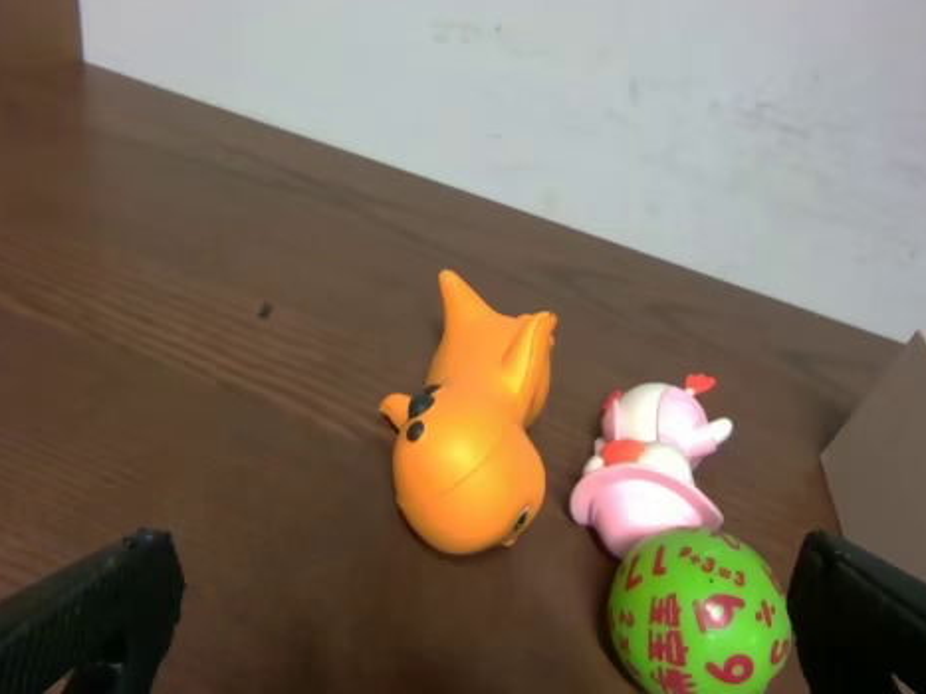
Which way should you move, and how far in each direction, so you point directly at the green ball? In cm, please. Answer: right: 7.8, down: 10.9
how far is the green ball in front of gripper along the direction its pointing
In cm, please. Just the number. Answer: 8.8
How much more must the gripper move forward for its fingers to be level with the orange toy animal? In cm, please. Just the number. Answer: 13.6
